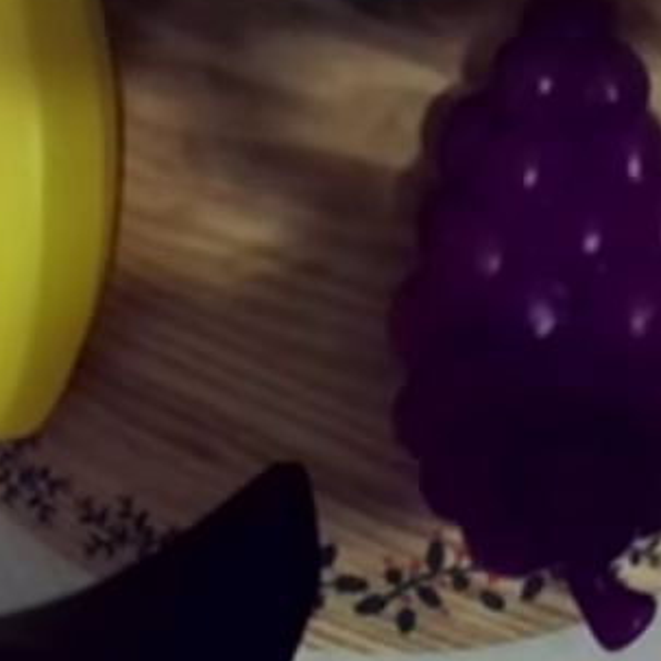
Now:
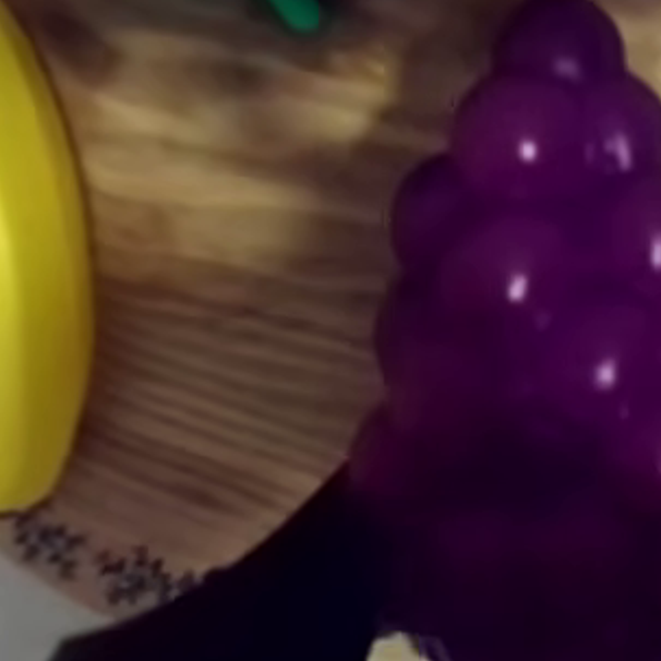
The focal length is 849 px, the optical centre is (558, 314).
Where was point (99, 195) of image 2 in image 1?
[134, 120]
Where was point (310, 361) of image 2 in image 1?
[328, 310]
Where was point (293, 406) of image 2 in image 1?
[304, 357]
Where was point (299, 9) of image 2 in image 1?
out of view
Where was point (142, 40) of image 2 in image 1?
out of view
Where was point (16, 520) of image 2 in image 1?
out of view
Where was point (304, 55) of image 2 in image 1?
out of view
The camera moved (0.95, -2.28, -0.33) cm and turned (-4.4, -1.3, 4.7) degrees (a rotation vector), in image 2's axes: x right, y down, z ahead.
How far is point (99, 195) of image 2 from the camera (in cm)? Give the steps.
Same point in image 1: (134, 120)
Lens distortion: too large to triangulate
Depth by eye ~ 17.8 cm
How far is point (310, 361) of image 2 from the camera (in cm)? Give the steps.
Same point in image 1: (328, 310)
Lens distortion: too large to triangulate
Depth by eye ~ 19.8 cm
